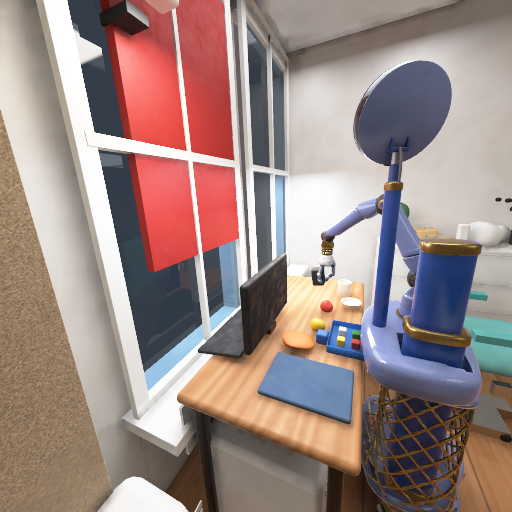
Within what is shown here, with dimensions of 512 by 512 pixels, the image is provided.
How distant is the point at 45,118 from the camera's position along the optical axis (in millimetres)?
639

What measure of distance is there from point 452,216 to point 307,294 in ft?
5.151

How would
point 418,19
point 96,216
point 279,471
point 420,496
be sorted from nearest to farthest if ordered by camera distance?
point 96,216 → point 279,471 → point 420,496 → point 418,19

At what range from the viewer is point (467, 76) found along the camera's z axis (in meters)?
1.776

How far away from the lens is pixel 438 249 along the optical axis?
26.46 inches

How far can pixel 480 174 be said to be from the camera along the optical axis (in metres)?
1.887

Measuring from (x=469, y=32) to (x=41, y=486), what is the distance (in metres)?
3.205

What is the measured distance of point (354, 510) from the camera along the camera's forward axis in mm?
1071

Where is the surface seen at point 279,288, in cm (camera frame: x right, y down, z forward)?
(12.0, 16.5, 118.6)

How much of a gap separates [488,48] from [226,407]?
2.843m

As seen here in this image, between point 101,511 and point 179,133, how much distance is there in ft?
4.182

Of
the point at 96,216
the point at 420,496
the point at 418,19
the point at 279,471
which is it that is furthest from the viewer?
the point at 418,19

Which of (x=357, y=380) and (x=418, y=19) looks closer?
(x=357, y=380)

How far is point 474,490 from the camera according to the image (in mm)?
1121

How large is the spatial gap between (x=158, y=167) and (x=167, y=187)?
0.269 ft

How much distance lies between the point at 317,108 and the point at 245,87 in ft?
3.501

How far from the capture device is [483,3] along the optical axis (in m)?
1.651

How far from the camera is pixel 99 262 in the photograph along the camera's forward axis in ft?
2.435

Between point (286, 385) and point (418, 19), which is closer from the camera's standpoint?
point (286, 385)

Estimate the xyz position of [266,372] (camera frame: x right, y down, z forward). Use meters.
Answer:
(0.040, 0.448, 0.896)

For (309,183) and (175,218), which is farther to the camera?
(309,183)

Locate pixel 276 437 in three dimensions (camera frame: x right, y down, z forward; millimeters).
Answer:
(59, 518, 666)

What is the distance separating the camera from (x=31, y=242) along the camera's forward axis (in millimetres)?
475
